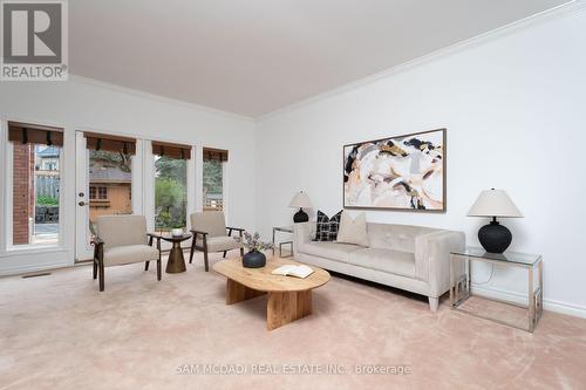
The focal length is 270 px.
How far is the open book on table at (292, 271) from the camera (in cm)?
261.2
